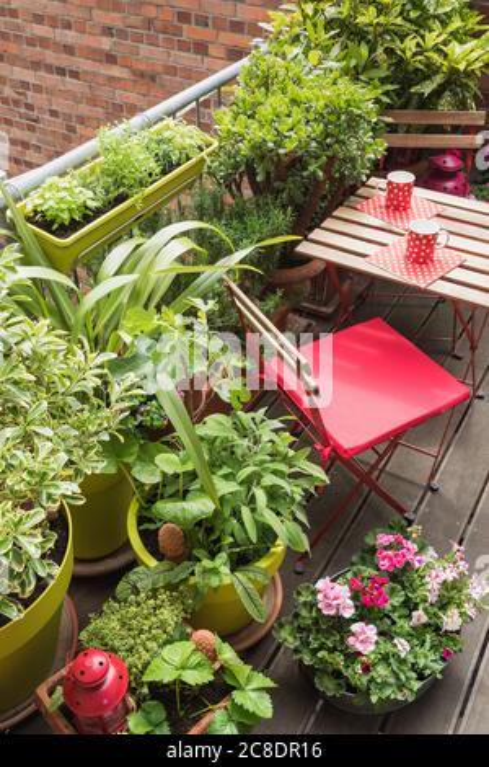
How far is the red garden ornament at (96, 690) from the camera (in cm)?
177.7
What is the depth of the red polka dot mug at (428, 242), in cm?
259.6
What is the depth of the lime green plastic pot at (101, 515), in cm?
237.0
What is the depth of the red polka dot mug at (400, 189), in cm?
286.4
